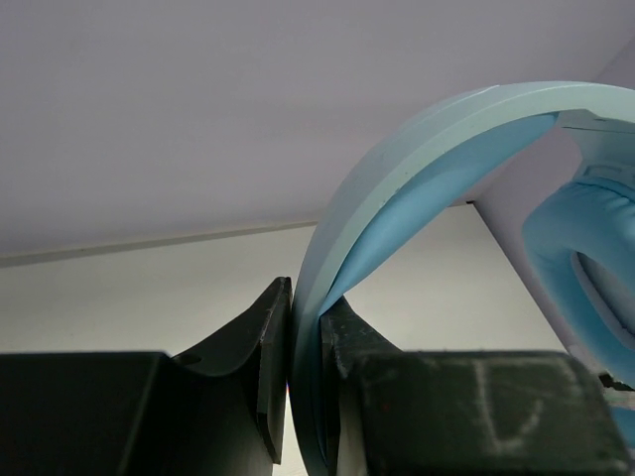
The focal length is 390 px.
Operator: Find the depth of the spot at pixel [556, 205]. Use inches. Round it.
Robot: 6 inches
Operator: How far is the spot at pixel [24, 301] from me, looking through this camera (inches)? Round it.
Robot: 23 inches
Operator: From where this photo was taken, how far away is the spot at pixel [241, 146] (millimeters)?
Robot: 578 millimeters
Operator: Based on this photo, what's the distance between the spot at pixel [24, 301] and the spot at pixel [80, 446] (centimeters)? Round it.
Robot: 70 centimeters
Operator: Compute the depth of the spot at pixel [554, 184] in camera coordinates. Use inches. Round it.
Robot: 32 inches
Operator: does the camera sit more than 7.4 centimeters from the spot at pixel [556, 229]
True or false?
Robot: True
